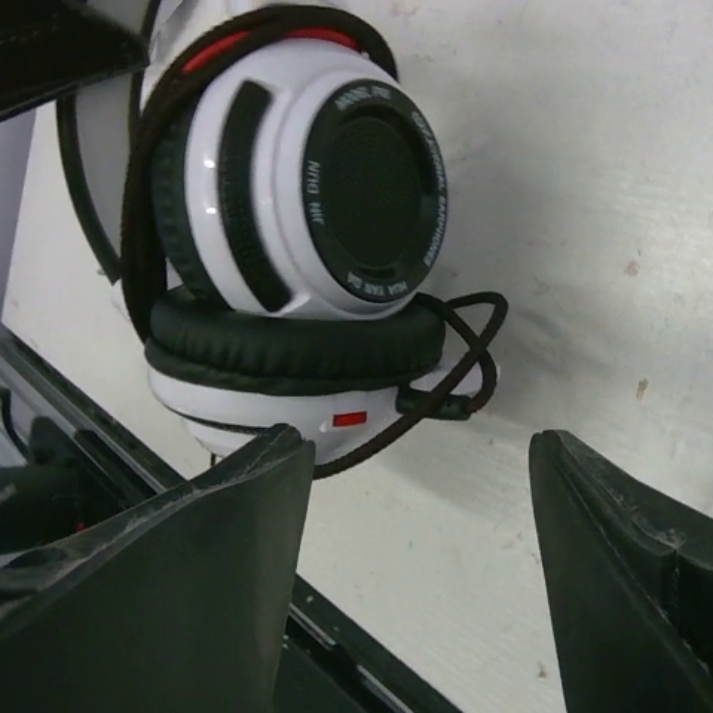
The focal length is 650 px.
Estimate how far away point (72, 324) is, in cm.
53.6
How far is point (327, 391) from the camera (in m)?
0.187
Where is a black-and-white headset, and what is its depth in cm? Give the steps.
Location: (284, 201)
Endpoints: (197, 41), (374, 451)
Size in the image = sqrt((374 - 197)^2 + (451 - 41)^2) = 447 px
Physical size ≈ 13.1 cm
Depth = focal length * physical size / size in the image = 650 * 13.1 / 447 = 19.0 cm
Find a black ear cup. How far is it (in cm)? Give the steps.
Location: (228, 349)
Endpoints: (151, 336), (440, 357)
Size in the image = sqrt((440 - 151)^2 + (357 - 336)^2) = 290 px
Physical size ≈ 9.0 cm
Depth = focal length * physical size / size in the image = 650 * 9.0 / 290 = 20.2 cm
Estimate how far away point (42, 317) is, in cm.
57.6
